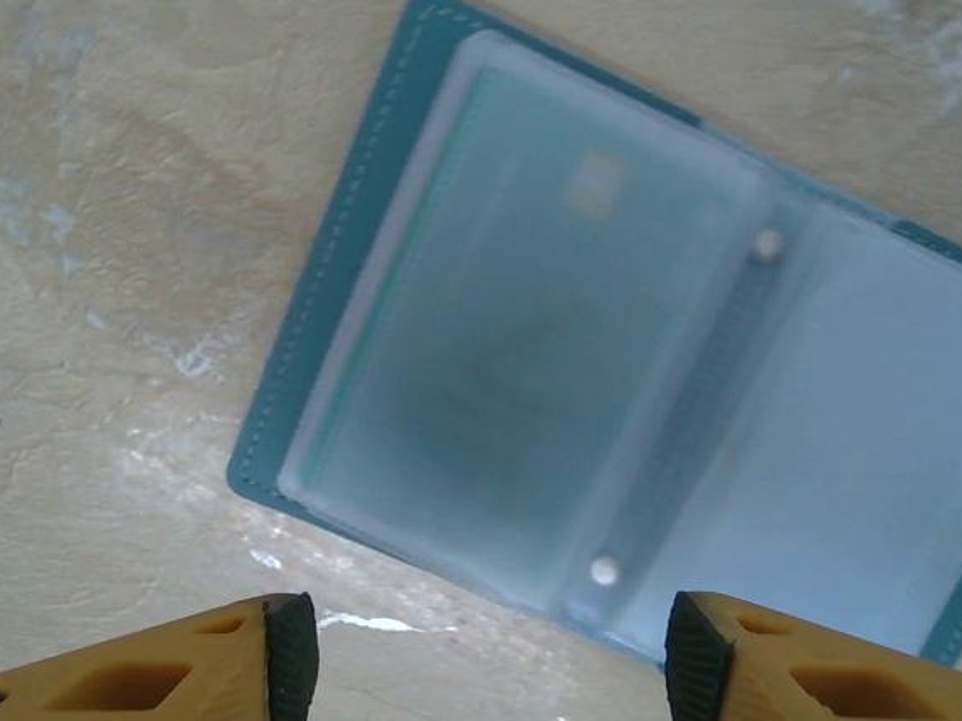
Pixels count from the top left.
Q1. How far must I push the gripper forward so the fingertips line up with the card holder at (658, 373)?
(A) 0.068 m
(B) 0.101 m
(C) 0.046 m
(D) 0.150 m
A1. C

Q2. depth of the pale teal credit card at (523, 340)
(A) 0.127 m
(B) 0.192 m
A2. A

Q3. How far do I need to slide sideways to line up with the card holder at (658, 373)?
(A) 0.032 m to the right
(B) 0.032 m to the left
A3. A

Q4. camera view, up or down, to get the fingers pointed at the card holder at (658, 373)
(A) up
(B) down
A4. A

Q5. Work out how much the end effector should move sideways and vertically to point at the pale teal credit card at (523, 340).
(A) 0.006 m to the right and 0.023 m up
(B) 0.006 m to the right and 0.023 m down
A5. A

